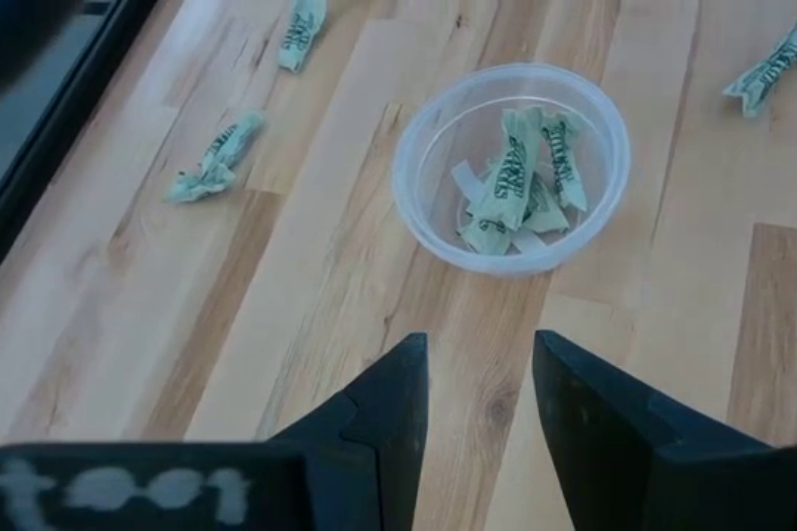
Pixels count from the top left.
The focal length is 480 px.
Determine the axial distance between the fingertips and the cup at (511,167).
About 14.2 cm.
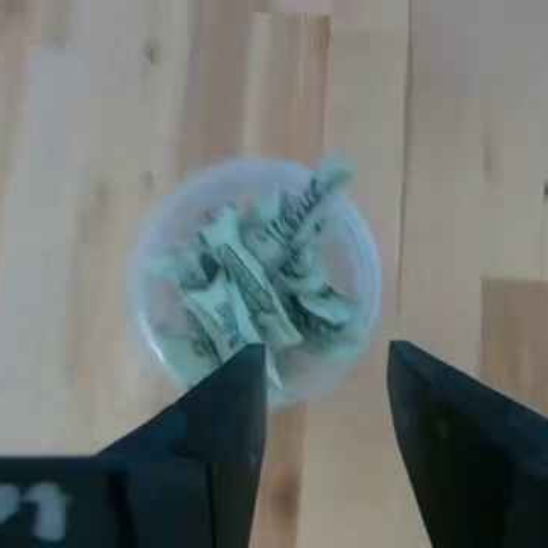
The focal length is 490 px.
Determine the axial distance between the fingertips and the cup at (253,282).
About 8.2 cm.
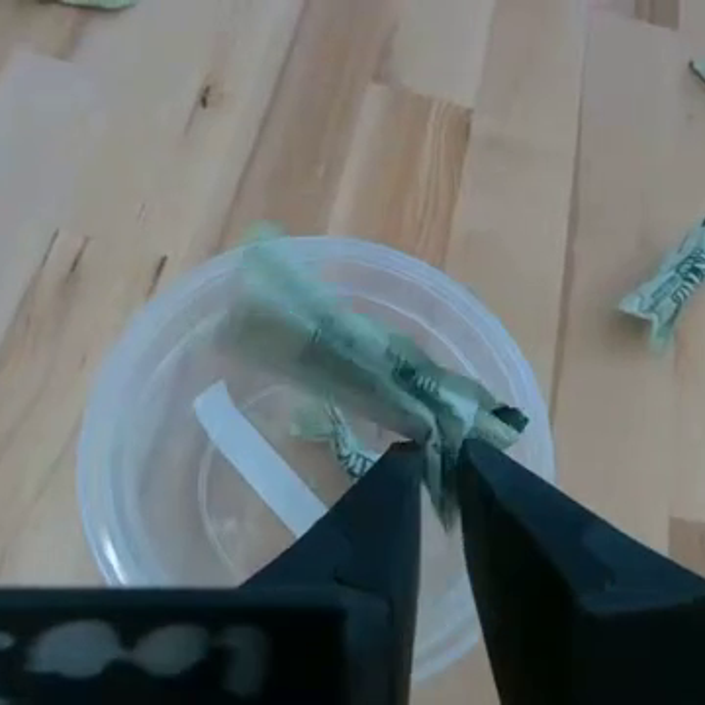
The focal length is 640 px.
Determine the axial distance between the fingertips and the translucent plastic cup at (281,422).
About 8.1 cm.
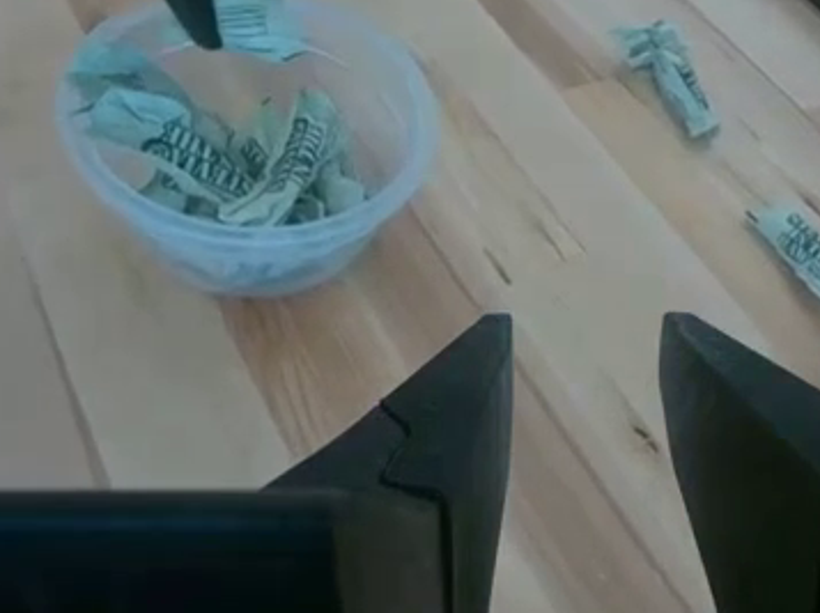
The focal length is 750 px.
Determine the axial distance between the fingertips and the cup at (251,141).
About 13.7 cm.
